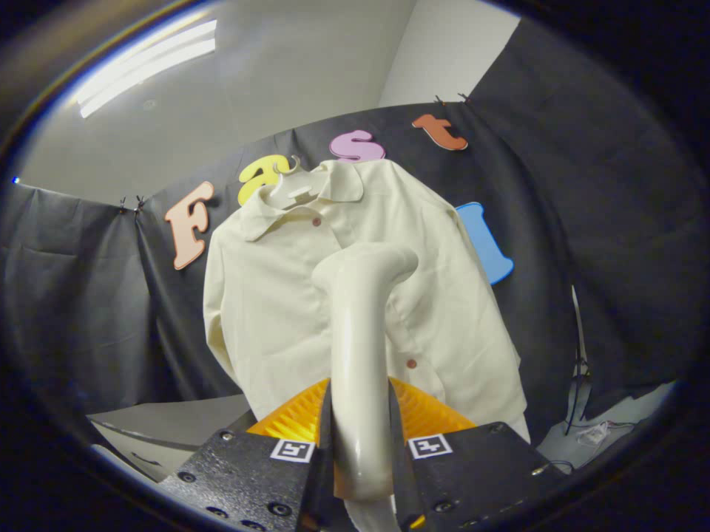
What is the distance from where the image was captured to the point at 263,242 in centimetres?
37.4

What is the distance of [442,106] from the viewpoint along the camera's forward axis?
0.92 metres

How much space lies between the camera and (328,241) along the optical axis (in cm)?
36.4

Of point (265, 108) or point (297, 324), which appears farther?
point (265, 108)

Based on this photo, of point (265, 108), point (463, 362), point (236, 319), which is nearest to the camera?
point (463, 362)

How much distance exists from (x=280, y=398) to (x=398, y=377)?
6.63 inches

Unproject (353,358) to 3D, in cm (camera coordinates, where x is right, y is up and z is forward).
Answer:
(-0.1, -5.7, 12.1)

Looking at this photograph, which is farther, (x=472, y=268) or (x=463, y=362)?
(x=472, y=268)

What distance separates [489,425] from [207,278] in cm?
43.3

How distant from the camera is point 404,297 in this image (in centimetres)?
33.5

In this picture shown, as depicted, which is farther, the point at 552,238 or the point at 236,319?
the point at 552,238

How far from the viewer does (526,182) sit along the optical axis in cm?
70.1

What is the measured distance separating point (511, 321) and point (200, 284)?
1.03 m

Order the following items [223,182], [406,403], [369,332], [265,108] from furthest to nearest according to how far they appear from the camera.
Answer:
[265,108] > [223,182] > [369,332] > [406,403]

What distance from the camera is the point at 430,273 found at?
345 mm

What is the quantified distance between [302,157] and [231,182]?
0.970 feet

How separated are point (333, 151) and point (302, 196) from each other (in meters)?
0.57

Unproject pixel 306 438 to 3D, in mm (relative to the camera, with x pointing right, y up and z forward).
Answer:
(-20, -80, 72)

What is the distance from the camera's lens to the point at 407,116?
2.929 ft

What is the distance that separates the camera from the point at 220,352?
1.056ft

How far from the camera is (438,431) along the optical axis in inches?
2.88

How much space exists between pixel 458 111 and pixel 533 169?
518mm

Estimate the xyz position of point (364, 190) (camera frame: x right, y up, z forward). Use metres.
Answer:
(0.017, 0.153, 0.407)
